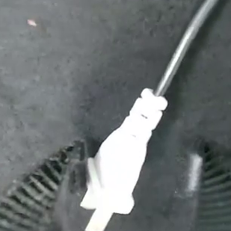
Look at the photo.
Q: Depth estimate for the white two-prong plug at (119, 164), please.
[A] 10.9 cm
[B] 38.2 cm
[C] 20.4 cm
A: A
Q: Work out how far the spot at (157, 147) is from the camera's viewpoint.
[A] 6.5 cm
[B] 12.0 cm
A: B
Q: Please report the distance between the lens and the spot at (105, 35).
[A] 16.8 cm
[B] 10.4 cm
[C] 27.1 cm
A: B
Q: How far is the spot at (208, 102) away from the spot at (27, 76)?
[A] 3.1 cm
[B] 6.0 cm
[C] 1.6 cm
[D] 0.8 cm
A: B
